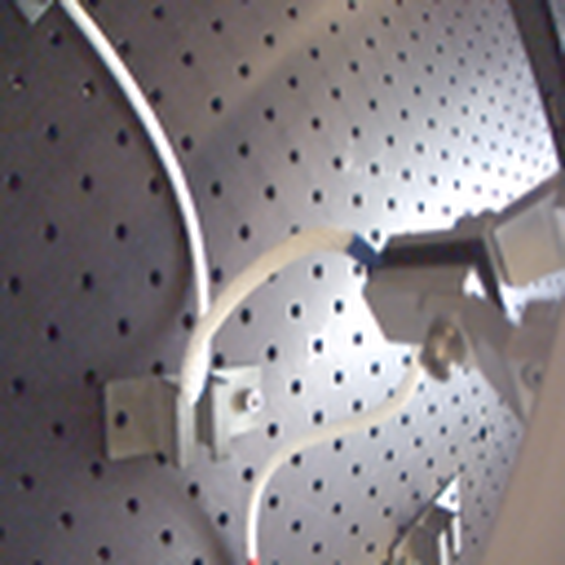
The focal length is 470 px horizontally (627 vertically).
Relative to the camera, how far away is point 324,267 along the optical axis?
28.8cm

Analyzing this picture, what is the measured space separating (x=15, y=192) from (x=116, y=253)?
5.4cm

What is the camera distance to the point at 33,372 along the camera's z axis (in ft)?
0.619

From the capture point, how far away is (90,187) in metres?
0.214

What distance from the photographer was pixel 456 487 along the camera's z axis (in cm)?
38.8

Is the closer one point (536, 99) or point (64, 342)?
point (64, 342)

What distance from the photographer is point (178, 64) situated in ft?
0.744

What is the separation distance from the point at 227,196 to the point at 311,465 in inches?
5.39

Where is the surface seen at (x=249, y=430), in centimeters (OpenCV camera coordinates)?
(-2.1, 6.1, 25.5)

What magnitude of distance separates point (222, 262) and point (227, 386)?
0.053 m

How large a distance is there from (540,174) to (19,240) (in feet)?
1.714

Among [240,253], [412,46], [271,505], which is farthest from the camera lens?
[412,46]

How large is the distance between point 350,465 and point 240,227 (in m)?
0.147

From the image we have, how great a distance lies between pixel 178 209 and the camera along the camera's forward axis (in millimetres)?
230

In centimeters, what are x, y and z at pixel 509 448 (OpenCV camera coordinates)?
(24.3, 13.3, 45.5)

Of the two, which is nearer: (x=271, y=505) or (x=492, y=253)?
(x=492, y=253)

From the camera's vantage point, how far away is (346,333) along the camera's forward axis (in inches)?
11.84

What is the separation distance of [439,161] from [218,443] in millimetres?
250

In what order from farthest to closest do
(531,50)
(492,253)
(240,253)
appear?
(531,50), (240,253), (492,253)

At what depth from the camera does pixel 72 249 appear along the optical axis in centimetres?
19.9

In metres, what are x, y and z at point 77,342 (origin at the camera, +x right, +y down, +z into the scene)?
(-0.098, 0.020, 0.201)

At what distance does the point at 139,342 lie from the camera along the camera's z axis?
0.720 ft

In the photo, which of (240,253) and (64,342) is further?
(240,253)
